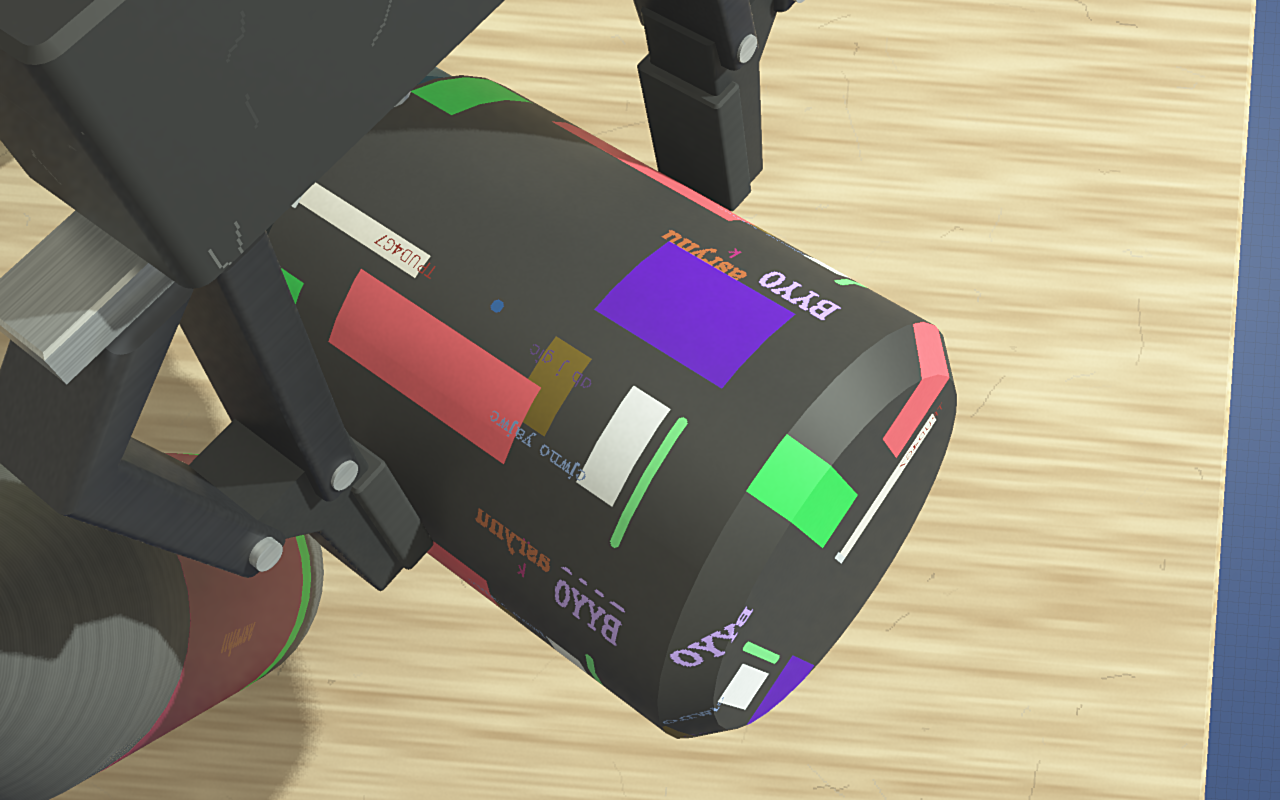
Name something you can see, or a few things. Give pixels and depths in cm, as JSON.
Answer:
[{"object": "jar", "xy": [616, 398], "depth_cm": 21.7}]

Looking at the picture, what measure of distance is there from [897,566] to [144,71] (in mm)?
271

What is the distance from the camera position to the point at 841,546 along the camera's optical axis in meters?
0.238

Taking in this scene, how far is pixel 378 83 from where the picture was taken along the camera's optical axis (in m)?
0.163

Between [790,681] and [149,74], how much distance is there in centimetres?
15.9

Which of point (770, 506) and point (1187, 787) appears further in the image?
point (1187, 787)

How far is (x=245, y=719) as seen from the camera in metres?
0.372

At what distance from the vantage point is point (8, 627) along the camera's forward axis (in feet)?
0.712

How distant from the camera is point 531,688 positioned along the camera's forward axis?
1.220 feet

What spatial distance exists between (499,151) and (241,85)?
100mm

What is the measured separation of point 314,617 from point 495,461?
0.164 m

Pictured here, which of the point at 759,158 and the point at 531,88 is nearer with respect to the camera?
the point at 759,158

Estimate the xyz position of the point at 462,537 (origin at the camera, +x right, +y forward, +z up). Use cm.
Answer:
(-2.8, 23.7, -2.2)

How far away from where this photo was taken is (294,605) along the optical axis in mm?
343

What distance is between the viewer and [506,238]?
233mm

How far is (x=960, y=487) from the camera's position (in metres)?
0.374

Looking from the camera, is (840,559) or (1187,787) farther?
(1187,787)

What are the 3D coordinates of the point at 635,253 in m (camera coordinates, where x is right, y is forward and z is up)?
(-0.001, 0.229, 0.023)
